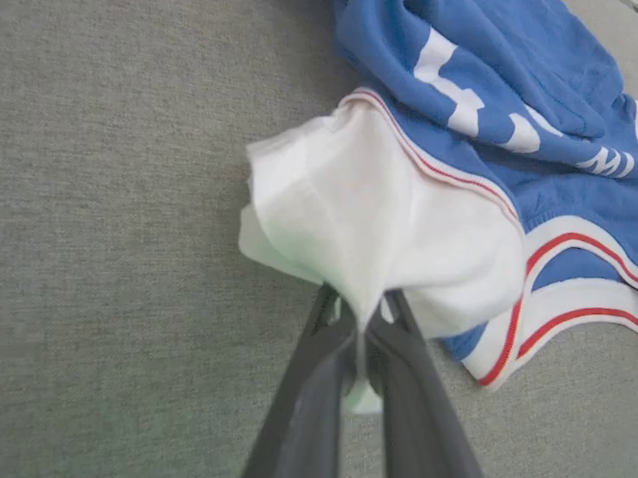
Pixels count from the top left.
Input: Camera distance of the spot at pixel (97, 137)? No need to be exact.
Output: 0.14 m
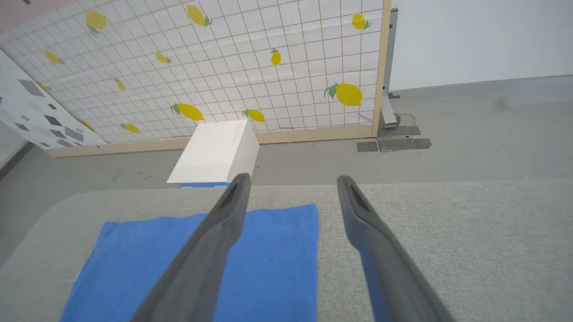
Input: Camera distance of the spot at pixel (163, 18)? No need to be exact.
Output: 0.58 m
